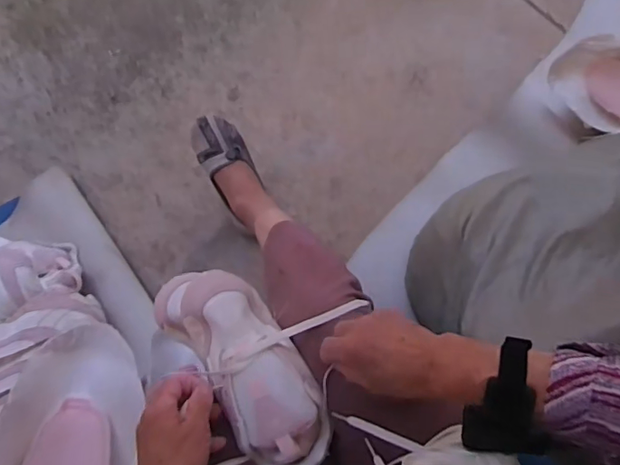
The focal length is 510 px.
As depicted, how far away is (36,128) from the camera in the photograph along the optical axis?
113.0 centimetres

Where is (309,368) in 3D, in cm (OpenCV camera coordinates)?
(0.0, 14.6, 56.6)

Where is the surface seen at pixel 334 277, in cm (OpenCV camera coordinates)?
(2.9, 5.2, 60.7)

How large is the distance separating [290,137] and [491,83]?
1.460 feet

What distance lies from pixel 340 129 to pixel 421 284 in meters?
0.402

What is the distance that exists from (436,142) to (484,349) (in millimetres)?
675

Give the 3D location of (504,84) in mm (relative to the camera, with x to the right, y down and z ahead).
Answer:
(416, -316, 1065)

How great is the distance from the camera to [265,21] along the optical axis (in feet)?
3.912

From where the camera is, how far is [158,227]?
100.5 centimetres

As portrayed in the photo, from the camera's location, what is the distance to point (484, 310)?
27.86 inches

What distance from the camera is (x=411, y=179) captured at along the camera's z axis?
3.314 feet

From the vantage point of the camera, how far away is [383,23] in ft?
3.790

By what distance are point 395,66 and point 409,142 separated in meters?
0.199

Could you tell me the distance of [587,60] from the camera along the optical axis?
882 millimetres

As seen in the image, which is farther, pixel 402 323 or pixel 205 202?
pixel 205 202

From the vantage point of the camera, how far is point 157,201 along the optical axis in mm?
1035

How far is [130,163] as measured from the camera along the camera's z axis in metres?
1.069

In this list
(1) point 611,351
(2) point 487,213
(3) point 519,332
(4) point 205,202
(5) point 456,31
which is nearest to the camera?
(1) point 611,351

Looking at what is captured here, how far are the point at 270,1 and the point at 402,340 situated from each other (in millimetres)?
1008

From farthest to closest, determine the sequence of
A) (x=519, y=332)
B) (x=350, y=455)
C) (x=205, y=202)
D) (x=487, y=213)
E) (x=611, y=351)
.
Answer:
(x=205, y=202) → (x=487, y=213) → (x=519, y=332) → (x=350, y=455) → (x=611, y=351)

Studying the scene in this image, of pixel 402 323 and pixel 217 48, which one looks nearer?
pixel 402 323

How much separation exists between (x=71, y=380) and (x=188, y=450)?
16.6 centimetres

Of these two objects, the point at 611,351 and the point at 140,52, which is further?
the point at 140,52
